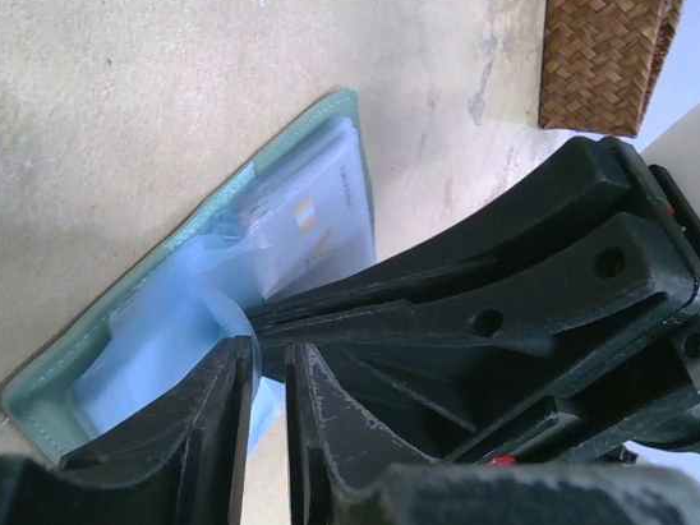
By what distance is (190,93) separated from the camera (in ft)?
0.498

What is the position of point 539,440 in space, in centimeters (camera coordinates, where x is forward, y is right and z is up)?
(16.7, 5.5, -5.2)

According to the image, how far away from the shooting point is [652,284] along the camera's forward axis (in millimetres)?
128

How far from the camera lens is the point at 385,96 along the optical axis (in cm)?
25.3

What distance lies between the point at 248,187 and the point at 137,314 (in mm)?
57

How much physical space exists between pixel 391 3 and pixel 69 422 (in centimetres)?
20.2

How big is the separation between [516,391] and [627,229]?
0.057m

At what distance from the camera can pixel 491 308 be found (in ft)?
0.499

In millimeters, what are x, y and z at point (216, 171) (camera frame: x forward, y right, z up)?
(169, -42, 28)

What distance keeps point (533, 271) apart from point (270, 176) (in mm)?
88

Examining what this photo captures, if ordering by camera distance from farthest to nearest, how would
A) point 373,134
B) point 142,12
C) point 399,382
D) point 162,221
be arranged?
point 373,134, point 399,382, point 162,221, point 142,12

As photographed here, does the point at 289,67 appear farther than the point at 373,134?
No

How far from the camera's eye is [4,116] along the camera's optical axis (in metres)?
0.109

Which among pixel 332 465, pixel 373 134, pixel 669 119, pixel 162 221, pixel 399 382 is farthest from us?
pixel 669 119

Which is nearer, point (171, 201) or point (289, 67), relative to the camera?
point (171, 201)

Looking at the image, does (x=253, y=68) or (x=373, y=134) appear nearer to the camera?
(x=253, y=68)

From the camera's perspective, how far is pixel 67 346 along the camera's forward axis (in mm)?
137

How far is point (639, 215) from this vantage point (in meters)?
0.149

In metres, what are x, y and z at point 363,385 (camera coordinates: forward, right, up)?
(0.184, 0.004, -0.041)

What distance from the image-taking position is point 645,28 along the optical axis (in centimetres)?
42.0

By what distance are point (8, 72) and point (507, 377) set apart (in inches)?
6.01

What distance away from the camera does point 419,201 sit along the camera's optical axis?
12.69 inches
